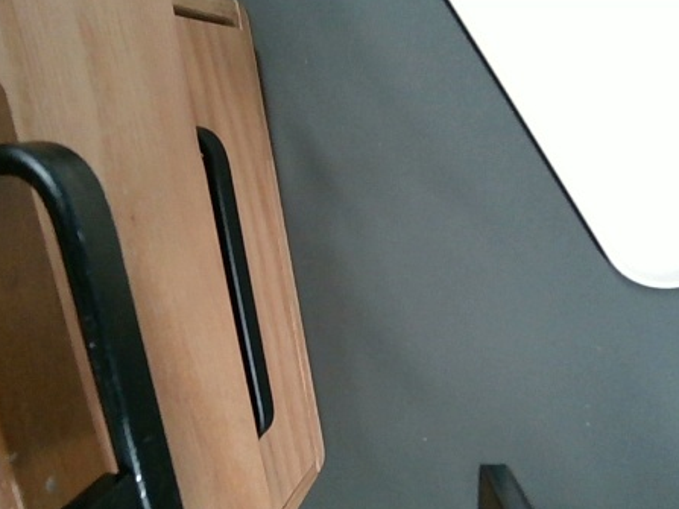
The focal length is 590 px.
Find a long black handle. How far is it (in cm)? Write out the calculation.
Position in the image: (213, 142)
Opposite edges: (209, 129), (268, 425)
Span in pixels = √((268 − 209)² + (425 − 129)²) = 302 px
True span ≈ 15.6 cm
Depth = focal length × true span ÷ span in pixels = 590 × 15.6 ÷ 302 = 30.5 cm
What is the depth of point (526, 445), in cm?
41.2
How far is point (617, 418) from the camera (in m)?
0.38
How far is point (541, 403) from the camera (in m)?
0.40
